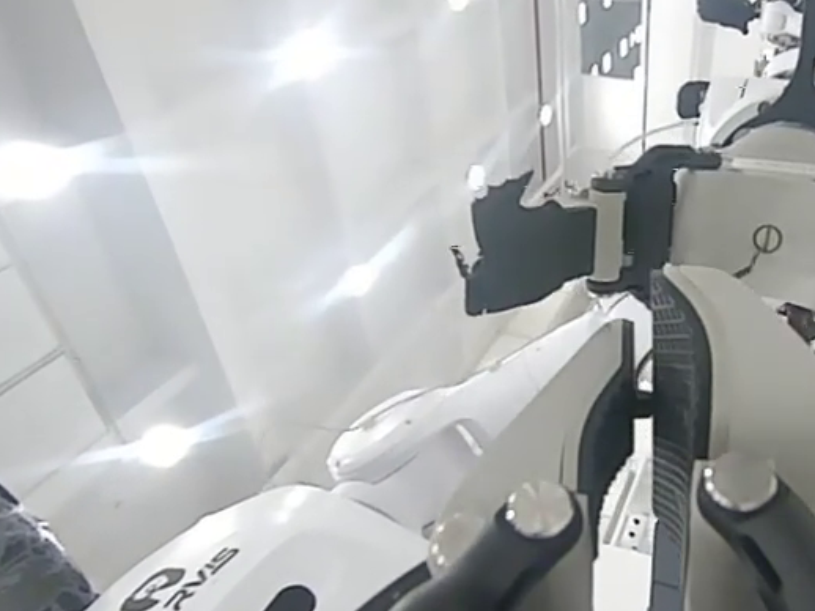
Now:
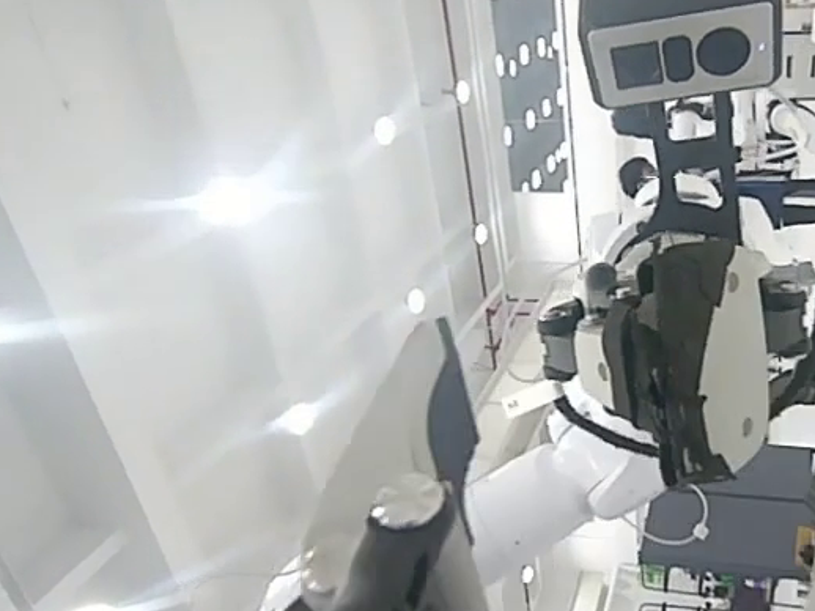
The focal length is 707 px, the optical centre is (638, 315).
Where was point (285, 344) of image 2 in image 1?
[348, 207]
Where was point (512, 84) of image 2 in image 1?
out of view
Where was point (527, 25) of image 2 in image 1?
out of view
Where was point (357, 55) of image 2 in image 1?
out of view
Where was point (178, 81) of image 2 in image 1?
out of view
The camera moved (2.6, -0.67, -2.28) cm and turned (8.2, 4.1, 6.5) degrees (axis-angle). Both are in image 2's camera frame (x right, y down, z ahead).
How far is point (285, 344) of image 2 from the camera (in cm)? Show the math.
Same point in image 1: (348, 207)
Lens distortion: small
With the camera's turn undone = (348, 207) rotated by (-8.2, -4.1, -6.5) degrees = (285, 344)
Parallax in x = 285 − 285 = 0 px, too small to triangulate
Depth ≈ 551.6 cm
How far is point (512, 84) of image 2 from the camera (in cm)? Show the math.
Same point in image 1: out of view, so can't triangulate
Depth ≈ 752.8 cm
